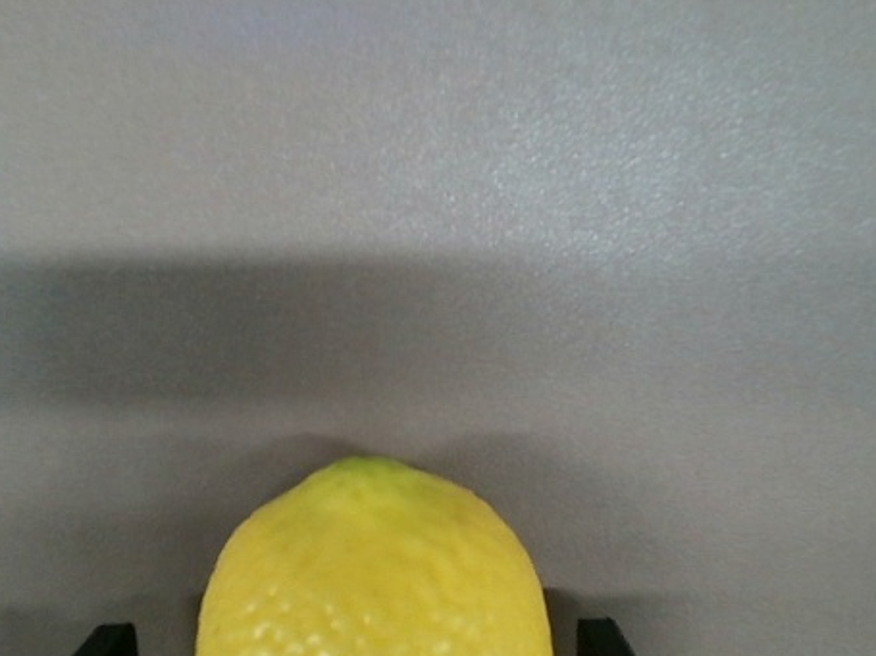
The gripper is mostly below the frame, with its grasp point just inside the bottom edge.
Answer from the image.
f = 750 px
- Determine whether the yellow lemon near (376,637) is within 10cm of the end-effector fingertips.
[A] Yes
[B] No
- [A] Yes
